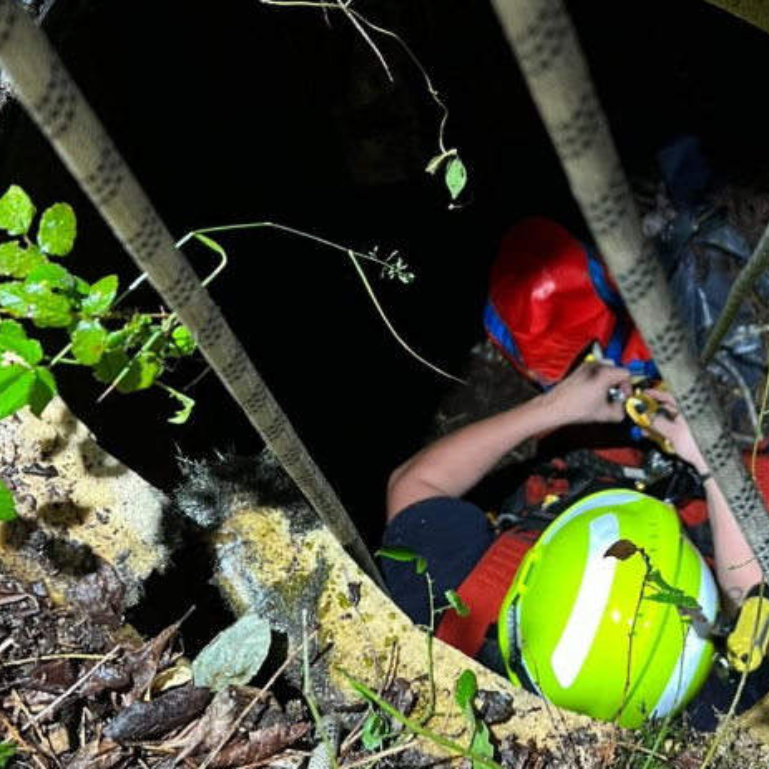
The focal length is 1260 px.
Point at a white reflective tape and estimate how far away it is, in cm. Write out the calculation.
Pixel: (587, 602)
Endpoints: (563, 686), (613, 514)
Span in pixels = sqrt((613 - 563)**2 + (686 - 514)**2) = 179 px
Actual span ~ 20.4 cm
Distance from the camera = focal length * actual span / span in pixels = 1260 * 20.4 / 179 = 143.6 cm
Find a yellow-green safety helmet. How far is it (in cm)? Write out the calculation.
Pixel: (602, 608)
Endpoints: (607, 720), (612, 490)
Span in pixels = sqrt((612 - 607)**2 + (720 - 490)**2) = 230 px
Actual span ~ 26.3 cm
Distance from the camera = focal length * actual span / span in pixels = 1260 * 26.3 / 230 = 144.1 cm
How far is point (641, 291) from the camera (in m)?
0.70
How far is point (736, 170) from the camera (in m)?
2.02
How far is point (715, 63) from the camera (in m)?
2.03
